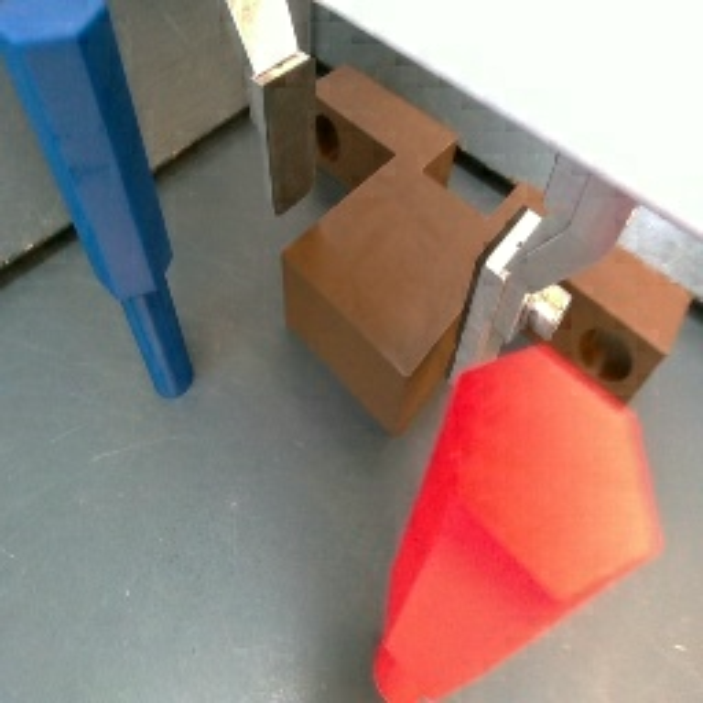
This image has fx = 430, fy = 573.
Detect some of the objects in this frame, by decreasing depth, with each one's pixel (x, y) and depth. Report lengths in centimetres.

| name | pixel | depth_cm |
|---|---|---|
| brown block | [377, 286] | 15.4 |
| brown block | [624, 317] | 15.4 |
| blue hexagonal peg | [61, 59] | 8.5 |
| red hexagonal peg | [536, 495] | 4.3 |

